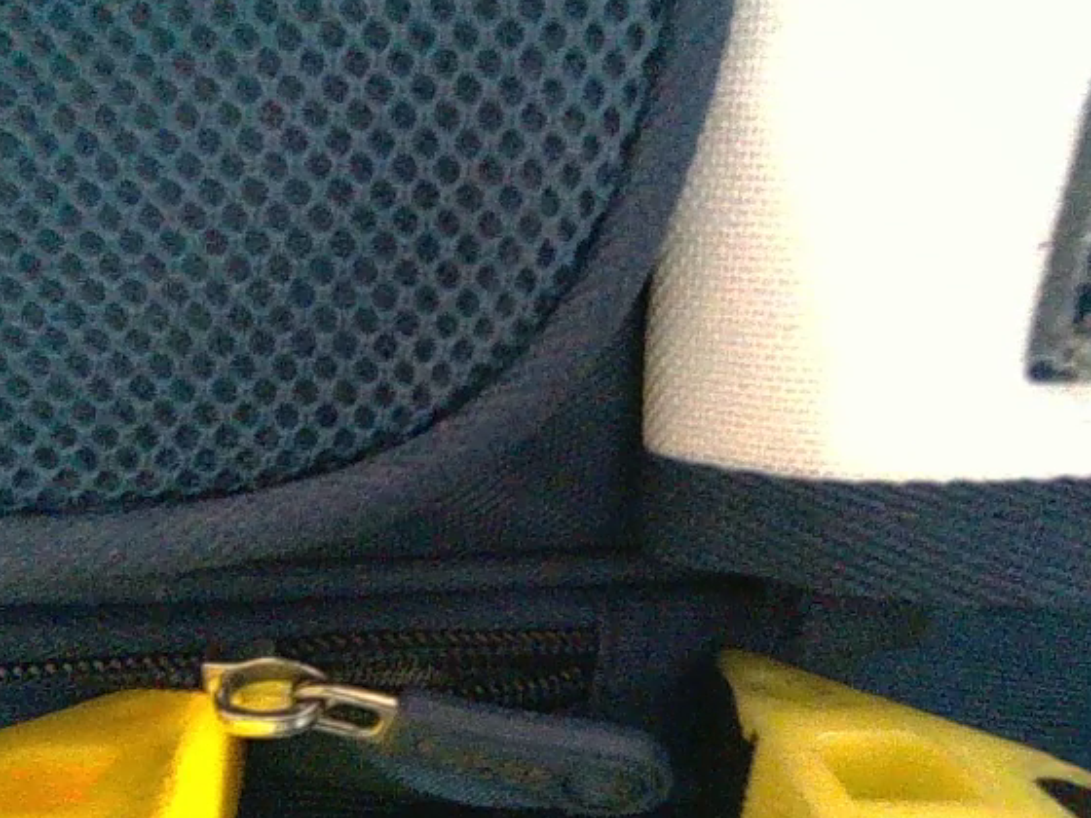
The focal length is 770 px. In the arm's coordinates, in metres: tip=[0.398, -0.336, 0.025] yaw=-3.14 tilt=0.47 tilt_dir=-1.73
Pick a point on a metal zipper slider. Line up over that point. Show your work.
Metal zipper slider: pixel (452, 748)
Where the gripper would land: (471, 694)
Error right in the picture ≈ -0.003 m
Error up in the picture ≈ 0.002 m
Picture right, in the arm's axes = (cos(yaw), sin(yaw)) = (cos(-3.14), sin(-3.14)) = (-1.000, -0.002)
Picture up, in the arm's axes = (-sin(yaw), cos(yaw)) = (0.002, -1.000)
Move = error right × picture right + error up × picture up = -0.003 × (-1.000, -0.002) + 0.002 × (0.002, -1.000) = (0.003, -0.002) m
Target = tip + move = (0.398, -0.336) + (0.003, -0.002) = (0.401, -0.338) m
Distance to move = √(0.003² + (-0.002)²) = 0.004 m
Lined up already (within 0.02 m)? 0.004 < 0.02, so yes
